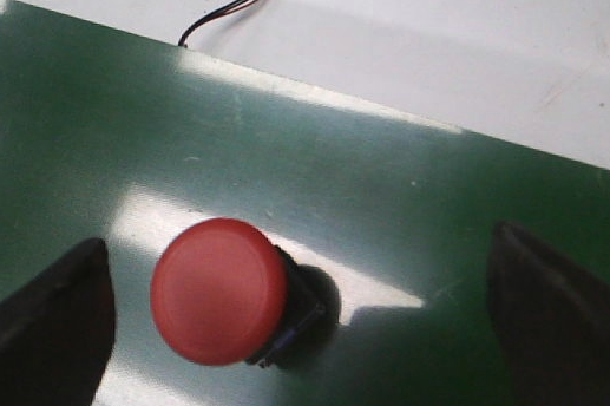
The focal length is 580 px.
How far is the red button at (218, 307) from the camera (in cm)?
15.1
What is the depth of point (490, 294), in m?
0.117
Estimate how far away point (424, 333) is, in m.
0.206
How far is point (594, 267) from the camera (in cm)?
20.4
